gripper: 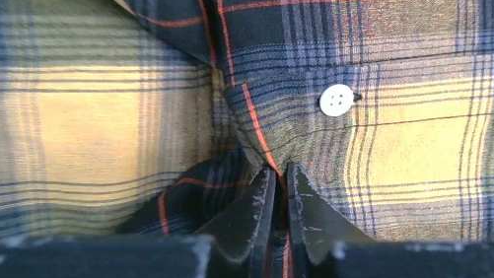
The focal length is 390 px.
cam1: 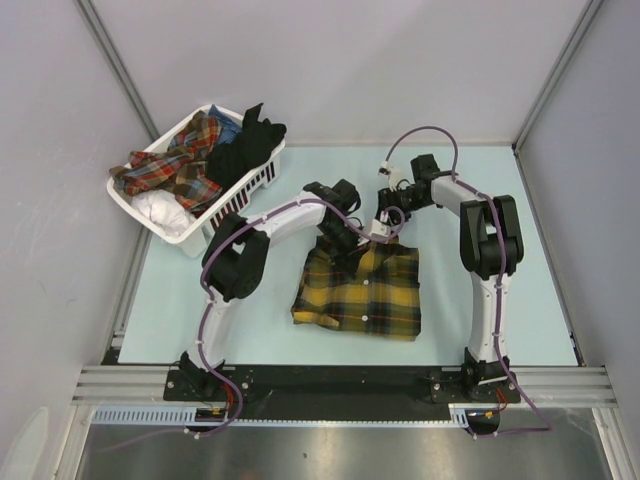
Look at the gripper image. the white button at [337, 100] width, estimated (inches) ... 0.5
